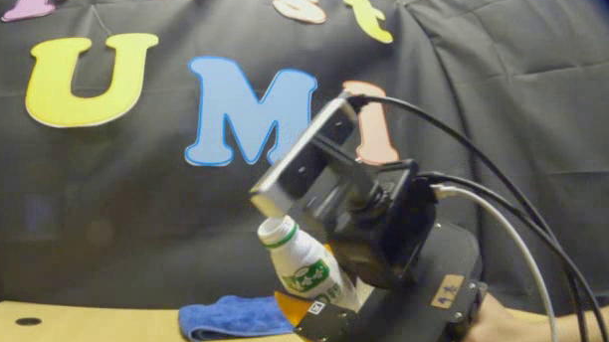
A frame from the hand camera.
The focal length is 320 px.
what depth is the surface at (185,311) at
555 mm
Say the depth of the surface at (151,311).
607 mm
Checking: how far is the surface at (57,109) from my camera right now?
584 mm
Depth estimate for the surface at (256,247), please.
760 mm
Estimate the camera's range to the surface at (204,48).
815 mm
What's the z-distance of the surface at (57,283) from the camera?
541 mm
